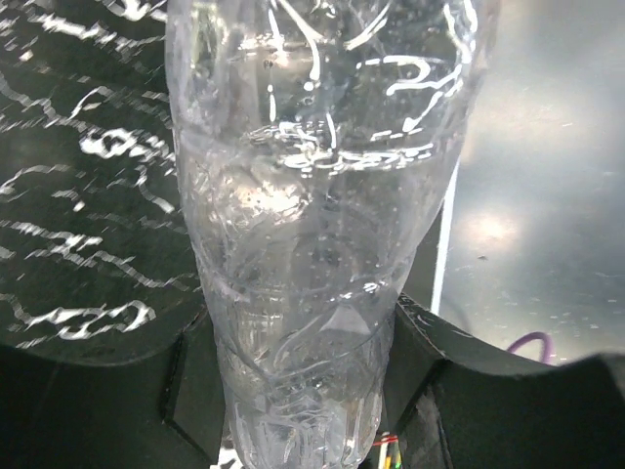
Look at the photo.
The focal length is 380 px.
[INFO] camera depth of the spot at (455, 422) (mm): 69
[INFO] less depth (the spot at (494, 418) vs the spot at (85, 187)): spot at (494, 418)
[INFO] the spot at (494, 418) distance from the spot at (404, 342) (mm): 44
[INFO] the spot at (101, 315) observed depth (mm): 341
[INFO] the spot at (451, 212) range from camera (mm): 425
